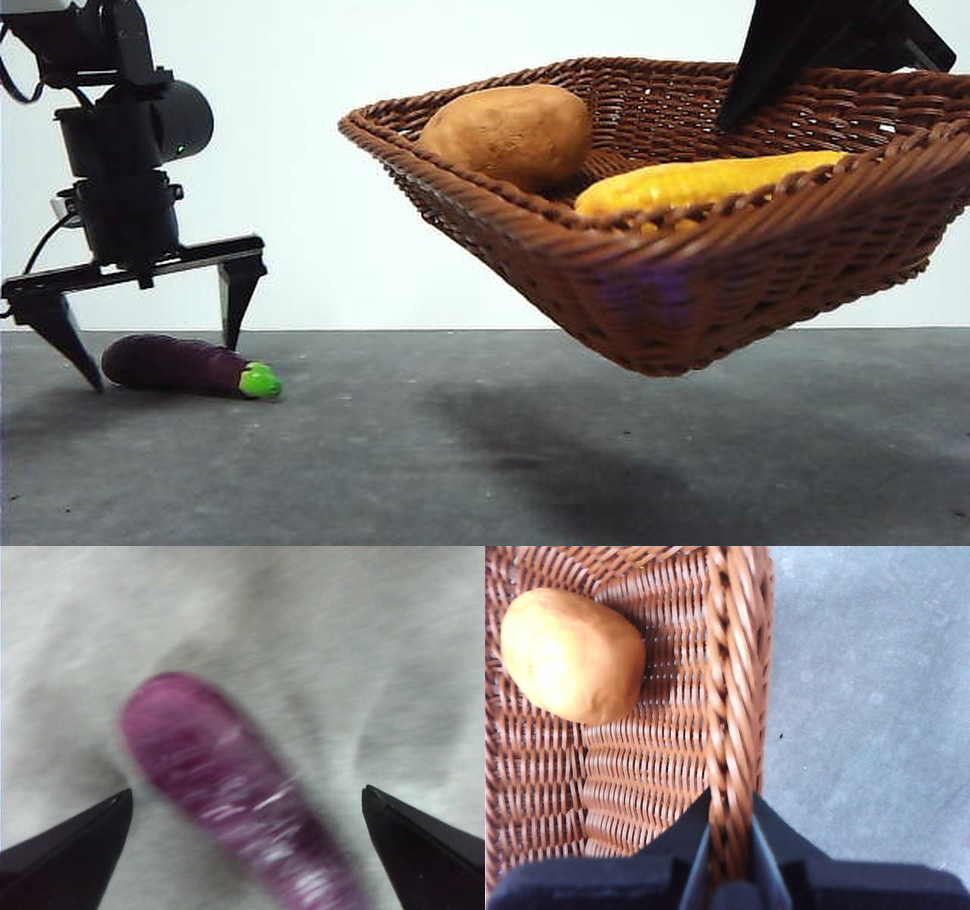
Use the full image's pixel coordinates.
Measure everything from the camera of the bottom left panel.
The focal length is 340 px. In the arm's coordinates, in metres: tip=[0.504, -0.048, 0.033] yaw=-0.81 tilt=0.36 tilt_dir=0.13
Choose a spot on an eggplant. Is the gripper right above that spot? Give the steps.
Eggplant: at (235, 796)
Where the gripper would land: (247, 798)
Gap right in the image ≈ -0.009 m
Gap up in the image ≈ 0.008 m
Image right, in the arm's axes = (cos(yaw), sin(yaw)) = (cos(-0.81), sin(-0.81)) = (0.689, -0.724)
Image up, in the arm's axes = (-sin(yaw), cos(yaw)) = (0.724, 0.689)
Move = gap right · image right + gap up · image up = -0.009 · (0.689, -0.724) + 0.008 · (0.724, 0.689) = (0.000, 0.012) m
Goal = tip + move = (0.504, -0.048) + (0.000, 0.012) = (0.504, -0.036) m
Length of the move = √(0.000² + 0.012²) = 0.012 m
Lined up (within 0.02 m)? 0.012 < 0.02, so yes
